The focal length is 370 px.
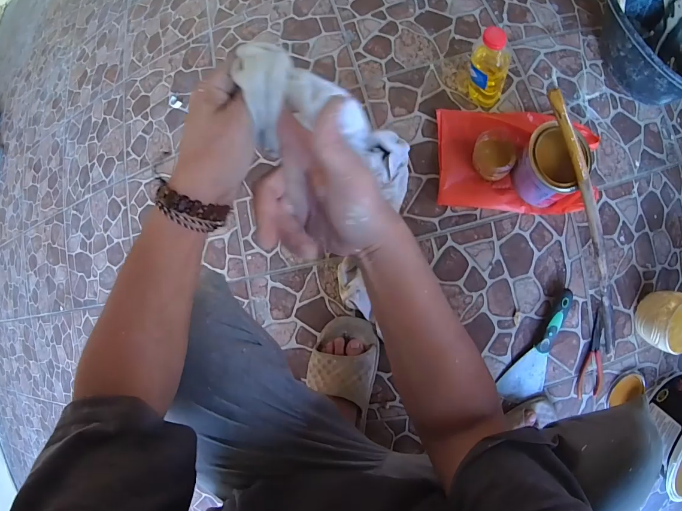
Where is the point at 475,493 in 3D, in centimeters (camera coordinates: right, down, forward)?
(10.8, 18.1, 22.4)

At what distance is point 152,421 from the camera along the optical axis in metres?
0.244

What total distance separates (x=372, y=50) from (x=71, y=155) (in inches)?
34.89

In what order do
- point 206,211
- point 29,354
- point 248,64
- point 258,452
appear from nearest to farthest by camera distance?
point 248,64, point 206,211, point 258,452, point 29,354

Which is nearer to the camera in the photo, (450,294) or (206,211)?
(206,211)

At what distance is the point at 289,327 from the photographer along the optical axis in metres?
0.646

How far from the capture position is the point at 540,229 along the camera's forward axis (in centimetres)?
54.0

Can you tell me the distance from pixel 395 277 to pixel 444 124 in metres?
0.391

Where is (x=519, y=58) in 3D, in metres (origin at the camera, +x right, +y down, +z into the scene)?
(0.337, -0.340, 0.539)

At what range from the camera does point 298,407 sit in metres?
0.347

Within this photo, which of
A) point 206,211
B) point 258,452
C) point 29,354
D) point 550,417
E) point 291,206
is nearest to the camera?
point 206,211

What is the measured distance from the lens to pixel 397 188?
536mm

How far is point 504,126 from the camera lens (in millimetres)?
525

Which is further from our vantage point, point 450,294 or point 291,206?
point 450,294

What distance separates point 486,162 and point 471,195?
0.060 m

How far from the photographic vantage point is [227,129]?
0.719 feet

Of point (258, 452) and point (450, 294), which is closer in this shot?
point (258, 452)

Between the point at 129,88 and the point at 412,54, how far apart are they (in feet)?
2.354

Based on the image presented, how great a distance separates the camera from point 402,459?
0.385 m

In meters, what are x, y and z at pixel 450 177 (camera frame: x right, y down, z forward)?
(0.179, -0.121, 0.566)

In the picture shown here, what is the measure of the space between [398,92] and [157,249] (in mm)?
520

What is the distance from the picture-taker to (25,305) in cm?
89.1

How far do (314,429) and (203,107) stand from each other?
32.2cm
